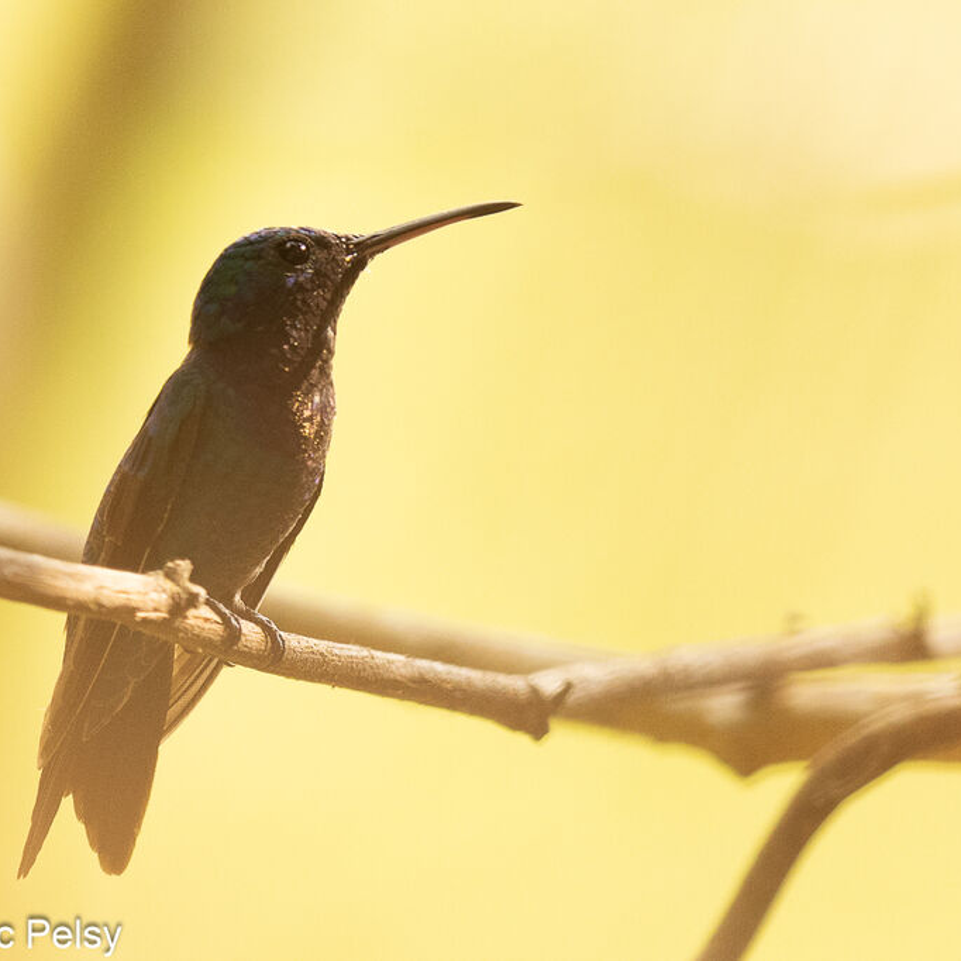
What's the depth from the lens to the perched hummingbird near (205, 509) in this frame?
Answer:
19.1 centimeters
